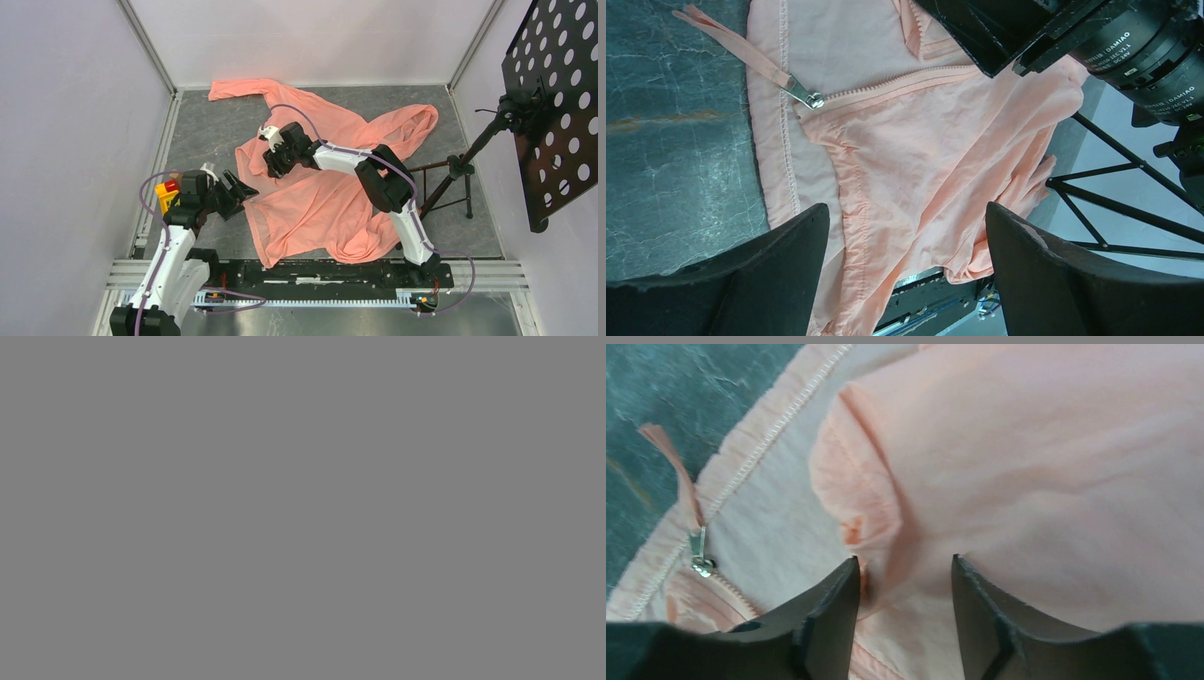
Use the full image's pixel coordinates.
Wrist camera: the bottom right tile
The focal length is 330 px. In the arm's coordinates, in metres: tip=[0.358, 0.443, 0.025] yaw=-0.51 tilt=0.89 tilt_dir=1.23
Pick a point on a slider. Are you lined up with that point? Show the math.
Slider: pixel (701, 558)
Spot straight below the gripper: (909, 562)
Offset right in the picture: about -0.123 m
Offset up in the picture: about -0.001 m
Picture right, in the arm's axes = (cos(yaw), sin(yaw)) = (cos(-0.51), sin(-0.51)) = (0.873, -0.488)
Picture up, in the arm's axes = (-sin(yaw), cos(yaw)) = (0.488, 0.873)
Move = offset right * picture right + offset up * picture up = -0.123 * (0.873, -0.488) + (-0.001) * (0.488, 0.873) = (-0.108, 0.059) m
New position = tip + move = (0.358, 0.443) + (-0.108, 0.059) = (0.250, 0.502) m
Distance to move = sqrt((-0.108)^2 + 0.059^2) = 0.123 m
Lined up (within 0.02 m)? 0.123 >= 0.02, so no
